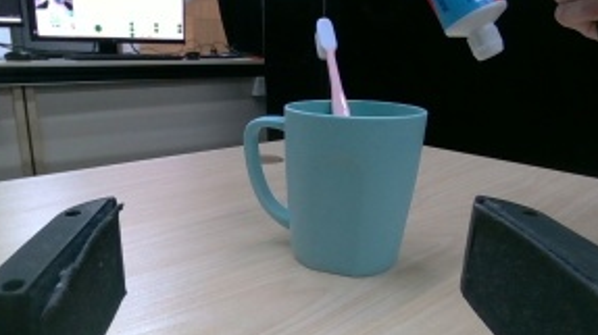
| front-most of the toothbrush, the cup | the cup |
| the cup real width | 10.8 cm |
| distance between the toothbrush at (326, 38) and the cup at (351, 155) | 12.4 cm |
